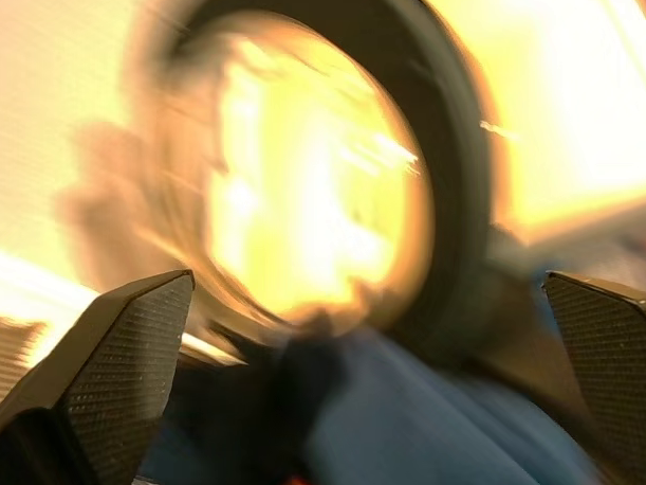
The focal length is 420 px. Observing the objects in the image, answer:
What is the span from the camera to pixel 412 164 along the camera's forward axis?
0.292 meters

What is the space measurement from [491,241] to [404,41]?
14.8 centimetres

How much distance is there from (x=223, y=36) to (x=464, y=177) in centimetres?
22.6

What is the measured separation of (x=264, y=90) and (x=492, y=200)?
194mm

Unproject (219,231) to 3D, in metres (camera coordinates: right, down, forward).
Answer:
(-0.090, -0.010, 0.363)

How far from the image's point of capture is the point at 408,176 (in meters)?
0.296

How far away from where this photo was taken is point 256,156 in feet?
1.136

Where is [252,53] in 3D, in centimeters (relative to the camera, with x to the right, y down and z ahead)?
(-5.7, -15.3, 33.5)

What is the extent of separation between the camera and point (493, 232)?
29.3 cm

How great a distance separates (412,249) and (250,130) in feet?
0.540

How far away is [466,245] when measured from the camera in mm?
294

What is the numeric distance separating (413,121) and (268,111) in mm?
121

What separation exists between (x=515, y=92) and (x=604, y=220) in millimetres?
132

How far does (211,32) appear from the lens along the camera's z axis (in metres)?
0.343

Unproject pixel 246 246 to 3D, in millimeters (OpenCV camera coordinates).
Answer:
(-66, 3, 361)

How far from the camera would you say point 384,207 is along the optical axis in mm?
313

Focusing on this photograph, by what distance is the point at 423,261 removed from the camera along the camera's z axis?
1.025 feet

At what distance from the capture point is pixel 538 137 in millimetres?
339
